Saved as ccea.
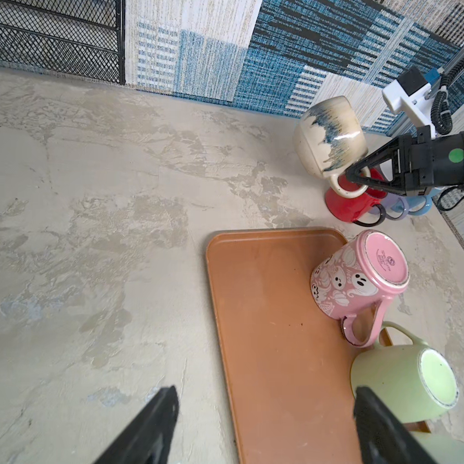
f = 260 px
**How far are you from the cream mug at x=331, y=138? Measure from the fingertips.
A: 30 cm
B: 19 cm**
A

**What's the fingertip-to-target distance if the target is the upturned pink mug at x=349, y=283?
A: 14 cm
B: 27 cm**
B

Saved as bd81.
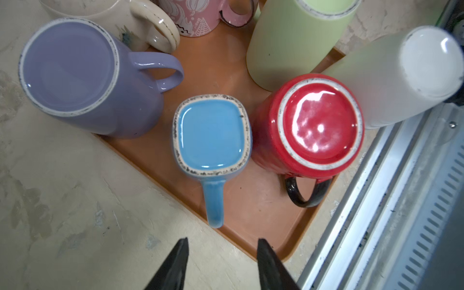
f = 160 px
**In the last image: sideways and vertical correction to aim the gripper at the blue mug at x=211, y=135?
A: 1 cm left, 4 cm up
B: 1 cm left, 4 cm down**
A

